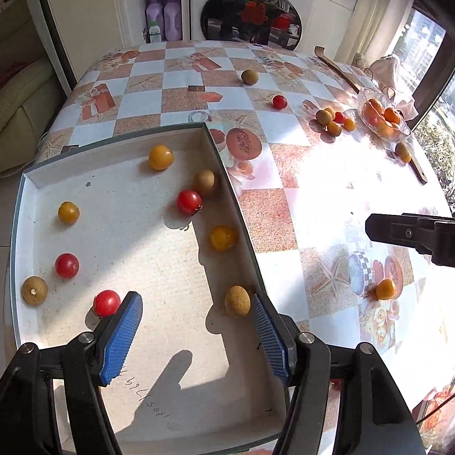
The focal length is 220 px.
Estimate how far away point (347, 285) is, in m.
0.18
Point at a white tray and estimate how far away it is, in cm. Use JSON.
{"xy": [27, 217], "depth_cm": 17.9}
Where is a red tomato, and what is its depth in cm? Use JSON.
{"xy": [106, 303], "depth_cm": 14.9}
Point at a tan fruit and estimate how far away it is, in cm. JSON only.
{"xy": [237, 301], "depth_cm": 15.0}
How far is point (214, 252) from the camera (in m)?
0.18
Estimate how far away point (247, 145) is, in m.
0.23
